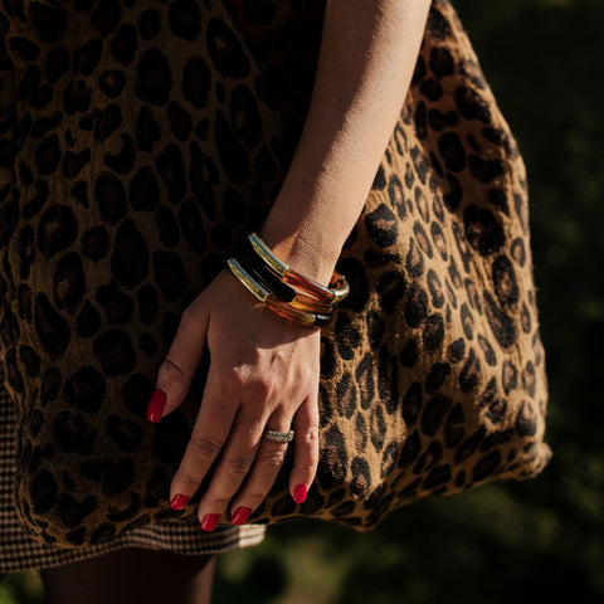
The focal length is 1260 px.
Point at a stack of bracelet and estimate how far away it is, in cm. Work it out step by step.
Pixel: (286, 285)
Edge pixels: (229, 258), (332, 311)
Span in the image = sqrt((332 - 229)**2 + (311 - 258)**2) = 116 px
Real span ~ 7.3 cm
Distance = focal length * real span / span in the image = 1260 * 7.3 / 116 = 79.3 cm
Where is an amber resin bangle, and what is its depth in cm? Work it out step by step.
Pixel: (274, 300)
Edge pixels: (227, 263), (322, 326)
Span in the image = sqrt((322 - 227)**2 + (326 - 263)**2) = 114 px
Real span ~ 7.2 cm
Distance = focal length * real span / span in the image = 1260 * 7.2 / 114 = 79.6 cm
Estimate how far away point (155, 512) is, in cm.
82.3
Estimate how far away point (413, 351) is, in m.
0.91
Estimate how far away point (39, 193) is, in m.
0.83
